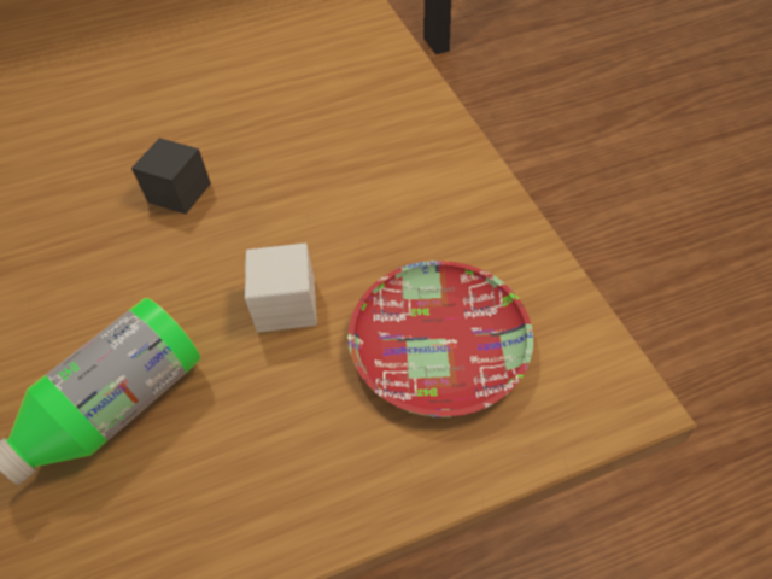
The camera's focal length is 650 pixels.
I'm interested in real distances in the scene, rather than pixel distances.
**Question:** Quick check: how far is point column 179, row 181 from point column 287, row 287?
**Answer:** About 17 centimetres.

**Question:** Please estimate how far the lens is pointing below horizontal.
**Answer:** About 53 degrees.

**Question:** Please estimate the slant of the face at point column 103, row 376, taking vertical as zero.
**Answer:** About 62 degrees.

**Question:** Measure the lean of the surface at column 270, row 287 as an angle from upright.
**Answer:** About 89 degrees.

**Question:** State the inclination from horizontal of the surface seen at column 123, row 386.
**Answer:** About 54 degrees.

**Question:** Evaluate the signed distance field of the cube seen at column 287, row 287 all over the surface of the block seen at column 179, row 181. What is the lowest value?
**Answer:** About 11 centimetres.

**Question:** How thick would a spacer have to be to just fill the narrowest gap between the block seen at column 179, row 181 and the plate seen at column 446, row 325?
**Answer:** About 20 centimetres.

